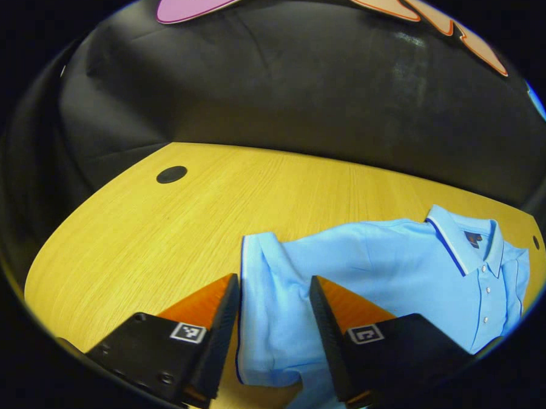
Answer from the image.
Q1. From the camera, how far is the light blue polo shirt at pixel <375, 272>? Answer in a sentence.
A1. The light blue polo shirt at pixel <375, 272> appears at a camera distance of 14.3 centimeters.

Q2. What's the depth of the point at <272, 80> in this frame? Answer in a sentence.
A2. The point at <272, 80> appears at a camera distance of 22.3 centimeters.

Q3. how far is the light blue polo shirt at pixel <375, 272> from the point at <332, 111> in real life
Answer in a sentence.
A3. In the real scene, the point at <332, 111> and the light blue polo shirt at pixel <375, 272> are separated by 24.2 centimeters, point to point.

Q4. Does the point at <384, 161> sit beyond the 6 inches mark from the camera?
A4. Yes.

